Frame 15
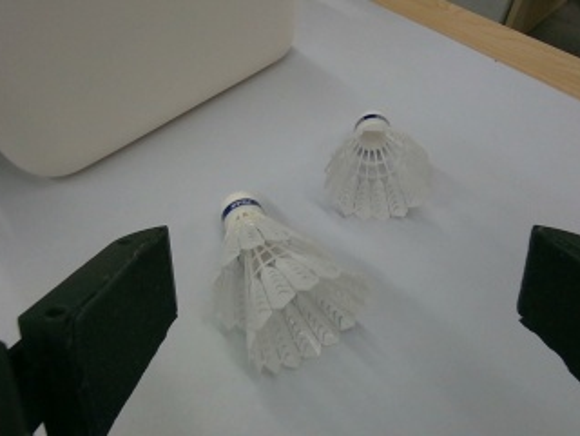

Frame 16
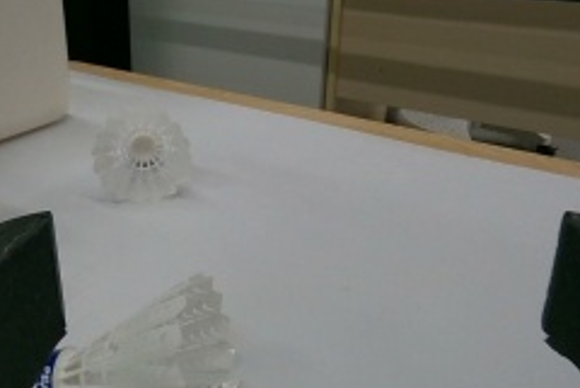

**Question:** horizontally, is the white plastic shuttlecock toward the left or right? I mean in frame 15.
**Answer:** Right.

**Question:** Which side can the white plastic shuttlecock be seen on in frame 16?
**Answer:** Left.

